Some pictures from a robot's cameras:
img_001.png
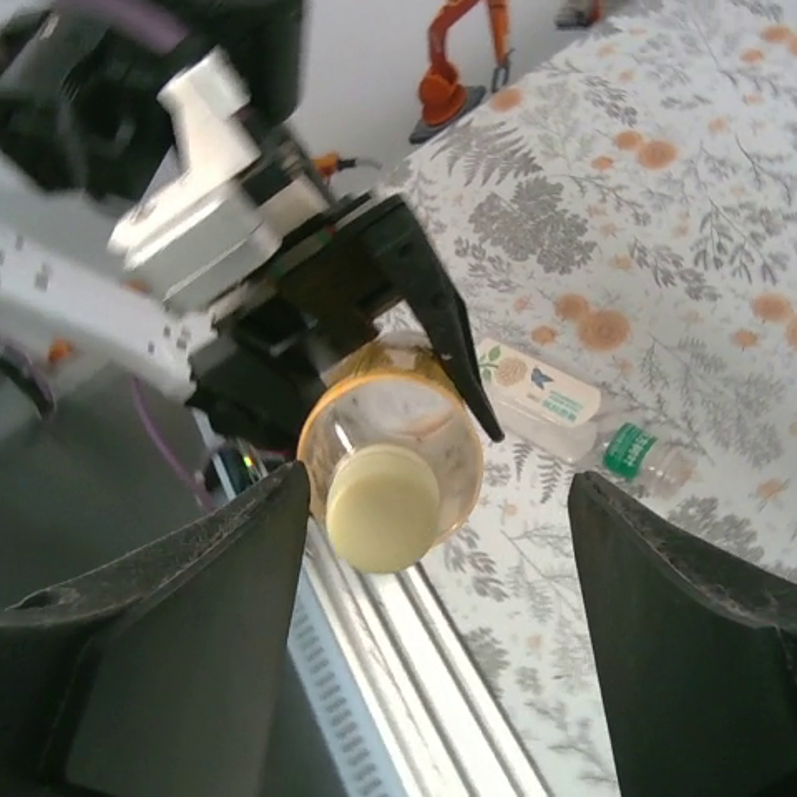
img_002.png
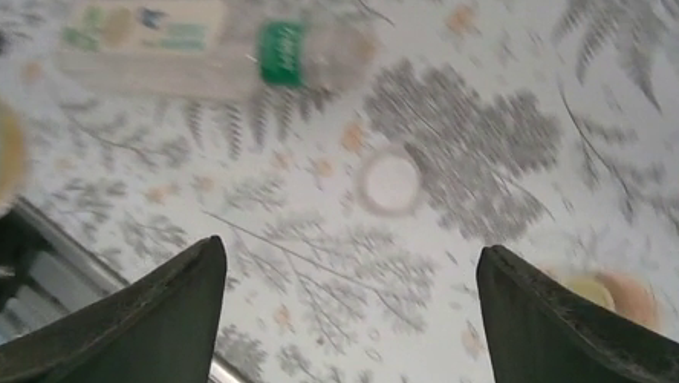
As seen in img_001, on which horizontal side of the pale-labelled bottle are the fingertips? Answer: left
